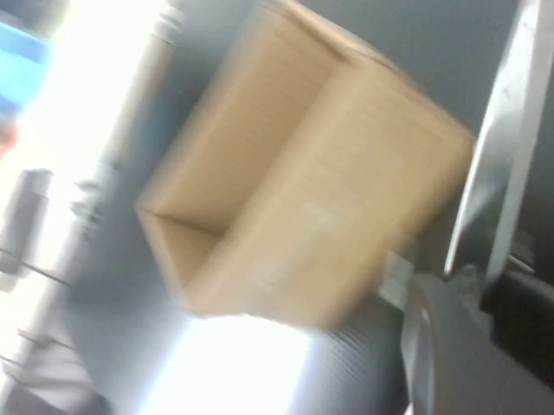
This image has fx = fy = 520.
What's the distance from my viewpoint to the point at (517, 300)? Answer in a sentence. The point at (517, 300) is at a depth of 10.3cm.
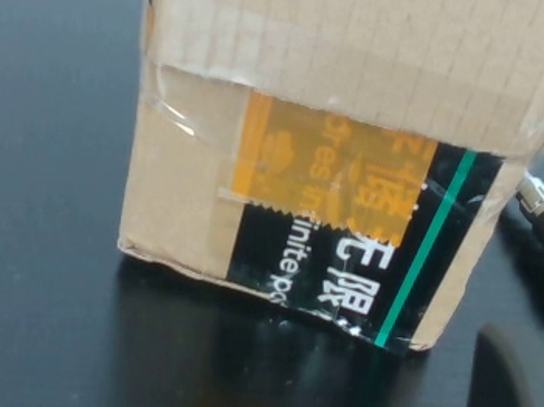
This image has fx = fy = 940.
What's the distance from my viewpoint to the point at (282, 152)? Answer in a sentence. The point at (282, 152) is at a depth of 25.7cm.
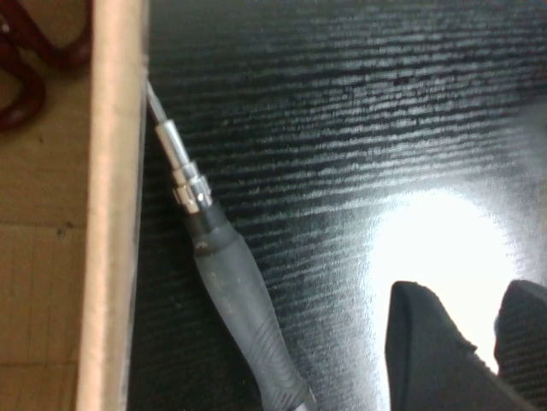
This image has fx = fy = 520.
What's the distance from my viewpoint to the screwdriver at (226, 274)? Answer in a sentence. The screwdriver at (226, 274) is at a depth of 19.4cm.
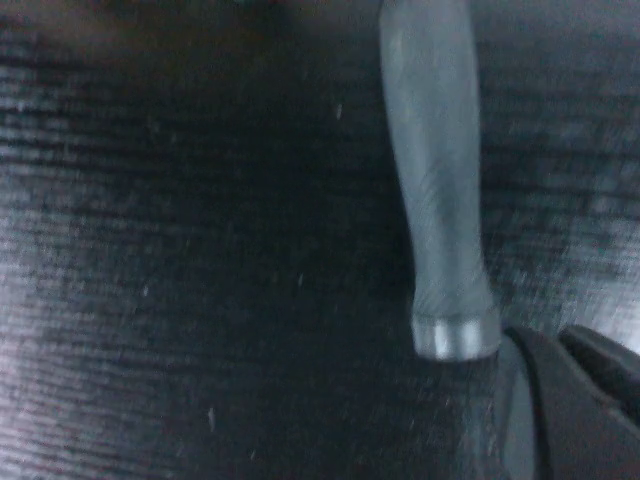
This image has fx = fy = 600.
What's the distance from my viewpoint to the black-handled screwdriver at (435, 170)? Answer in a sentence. The black-handled screwdriver at (435, 170) is at a depth of 14.3cm.
